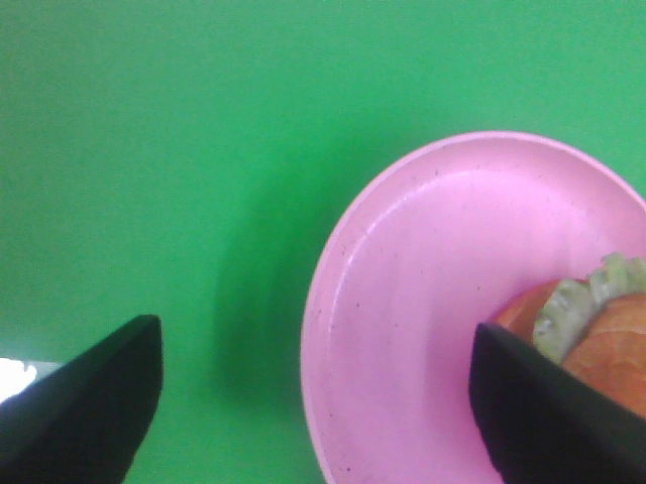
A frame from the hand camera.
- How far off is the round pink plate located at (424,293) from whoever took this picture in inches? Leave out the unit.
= 9.6
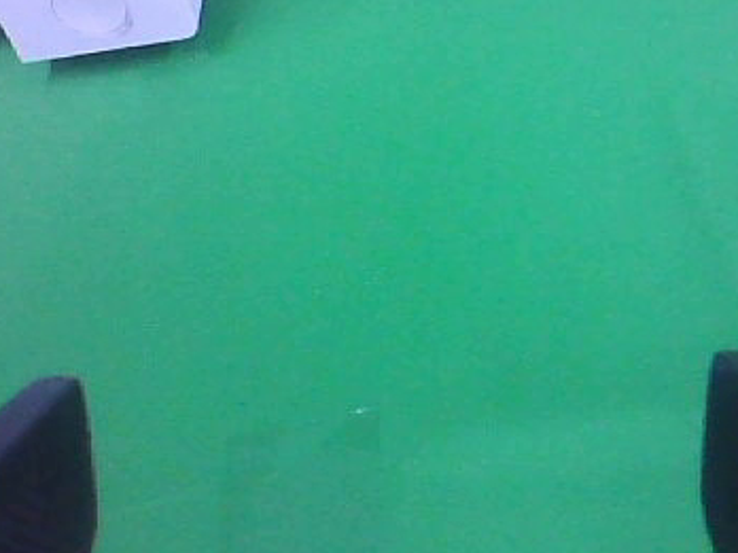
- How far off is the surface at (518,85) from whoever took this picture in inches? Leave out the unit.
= 19.1
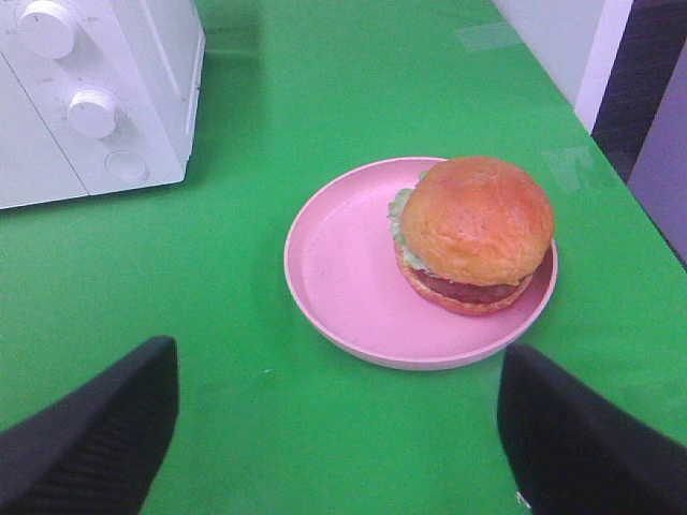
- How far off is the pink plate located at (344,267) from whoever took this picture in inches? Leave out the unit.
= 16.8
